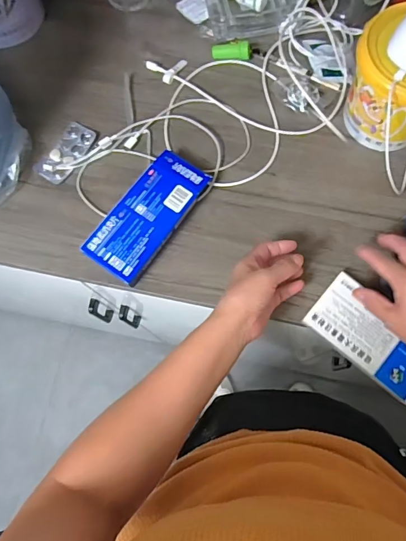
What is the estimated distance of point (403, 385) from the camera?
18.29 inches

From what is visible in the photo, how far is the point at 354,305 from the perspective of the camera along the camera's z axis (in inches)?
19.16

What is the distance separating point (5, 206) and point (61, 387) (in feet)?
3.207

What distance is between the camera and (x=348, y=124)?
0.569 metres

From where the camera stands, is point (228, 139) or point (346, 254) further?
point (228, 139)

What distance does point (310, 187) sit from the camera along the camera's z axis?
1.810 feet

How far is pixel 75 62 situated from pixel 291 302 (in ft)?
1.611

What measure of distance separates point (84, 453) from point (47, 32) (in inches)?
25.08

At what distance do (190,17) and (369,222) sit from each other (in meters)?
0.417

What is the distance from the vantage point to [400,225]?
20.66 inches

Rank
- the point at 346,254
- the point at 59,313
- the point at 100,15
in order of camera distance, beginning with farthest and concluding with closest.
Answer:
the point at 59,313
the point at 100,15
the point at 346,254

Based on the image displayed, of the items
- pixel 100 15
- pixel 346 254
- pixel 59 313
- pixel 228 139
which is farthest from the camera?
pixel 59 313

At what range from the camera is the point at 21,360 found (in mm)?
1449

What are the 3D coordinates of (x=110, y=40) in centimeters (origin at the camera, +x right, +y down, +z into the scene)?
(-14.1, -35.5, 64.9)

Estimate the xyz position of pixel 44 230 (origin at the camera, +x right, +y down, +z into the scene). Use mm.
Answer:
(-210, -54, 566)

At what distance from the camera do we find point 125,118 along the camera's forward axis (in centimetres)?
60.0

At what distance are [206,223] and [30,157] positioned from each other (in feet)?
0.860

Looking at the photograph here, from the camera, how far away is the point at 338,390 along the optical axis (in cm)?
133.2

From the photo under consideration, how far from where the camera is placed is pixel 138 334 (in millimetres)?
1285

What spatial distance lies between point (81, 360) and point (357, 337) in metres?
1.163

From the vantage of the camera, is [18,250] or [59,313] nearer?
[18,250]

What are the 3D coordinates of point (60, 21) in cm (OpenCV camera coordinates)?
(-22.4, -39.5, 67.3)
